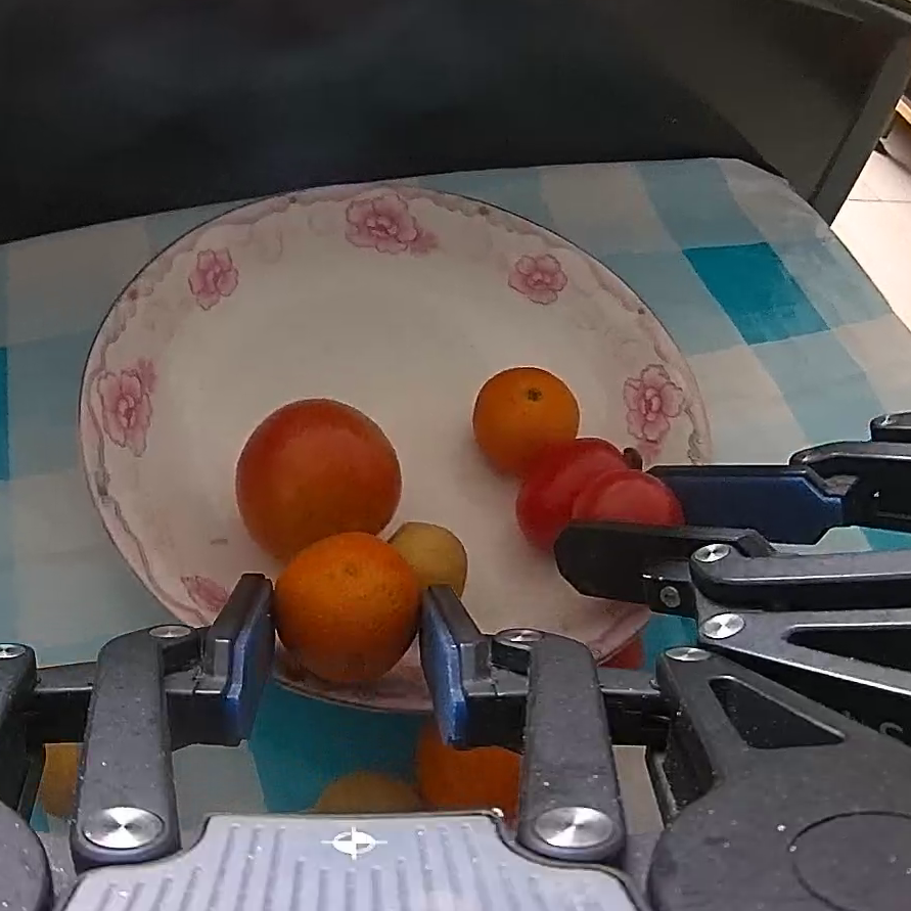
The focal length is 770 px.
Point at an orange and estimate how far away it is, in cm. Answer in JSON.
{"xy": [348, 605], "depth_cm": 14.1}
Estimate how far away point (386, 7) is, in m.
0.239
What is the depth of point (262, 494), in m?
0.186
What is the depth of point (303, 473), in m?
0.185
